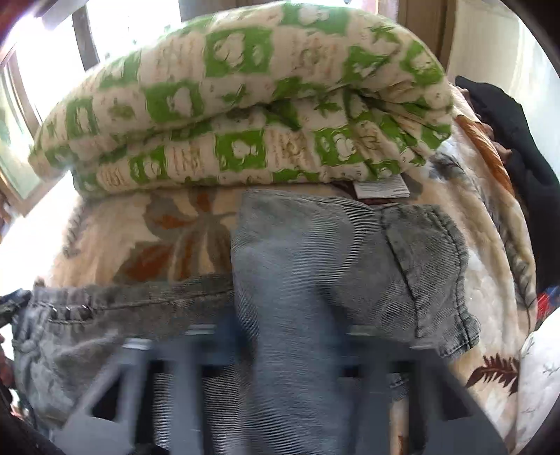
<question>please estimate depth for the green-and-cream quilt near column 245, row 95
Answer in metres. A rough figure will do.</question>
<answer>0.13 metres</answer>
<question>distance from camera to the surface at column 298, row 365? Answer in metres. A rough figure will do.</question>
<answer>0.08 metres</answer>
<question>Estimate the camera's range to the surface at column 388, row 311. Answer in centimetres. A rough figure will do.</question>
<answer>13 centimetres</answer>
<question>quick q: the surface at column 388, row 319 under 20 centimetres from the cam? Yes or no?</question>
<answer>Yes</answer>
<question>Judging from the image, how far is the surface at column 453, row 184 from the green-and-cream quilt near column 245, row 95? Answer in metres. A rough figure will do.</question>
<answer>0.24 metres</answer>
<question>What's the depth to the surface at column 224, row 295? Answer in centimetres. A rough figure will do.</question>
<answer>15 centimetres</answer>
